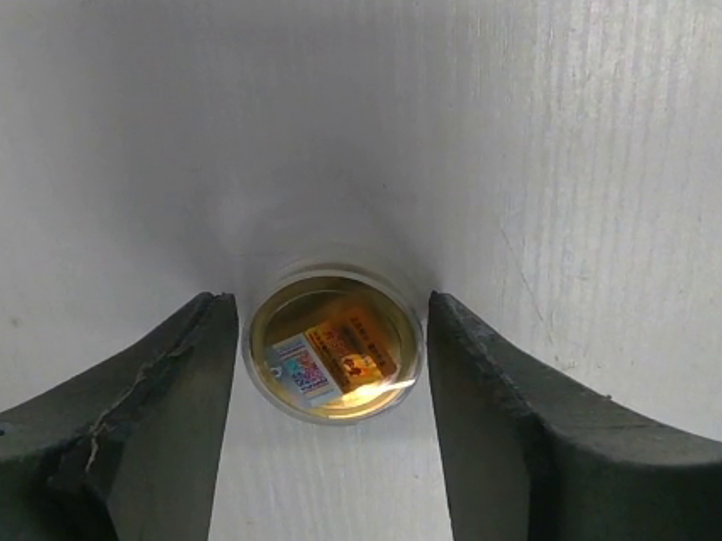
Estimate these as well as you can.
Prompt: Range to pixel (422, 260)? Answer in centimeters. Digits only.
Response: 14.9

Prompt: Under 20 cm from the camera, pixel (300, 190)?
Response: yep

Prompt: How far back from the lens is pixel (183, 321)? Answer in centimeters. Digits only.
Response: 11.9

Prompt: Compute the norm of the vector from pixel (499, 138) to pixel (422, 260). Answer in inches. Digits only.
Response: 1.2

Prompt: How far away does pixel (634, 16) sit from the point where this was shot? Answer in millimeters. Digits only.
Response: 125

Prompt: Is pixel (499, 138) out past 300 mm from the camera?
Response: nope

